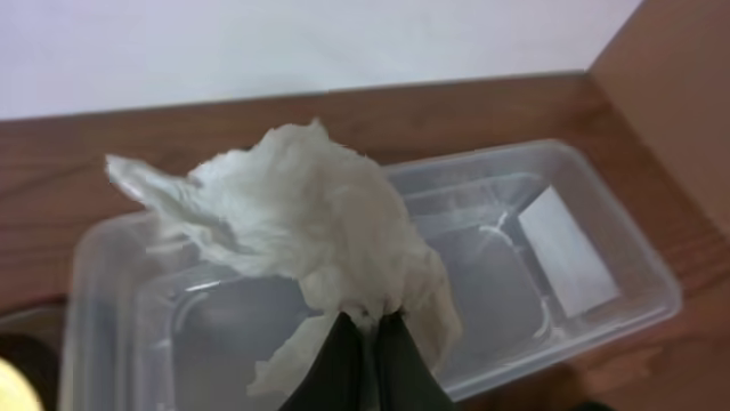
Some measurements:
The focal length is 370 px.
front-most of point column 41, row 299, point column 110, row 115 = point column 41, row 299
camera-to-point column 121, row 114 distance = 382mm
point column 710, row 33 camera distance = 379mm
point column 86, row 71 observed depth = 334mm
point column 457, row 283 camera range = 313mm
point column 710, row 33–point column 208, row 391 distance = 567mm
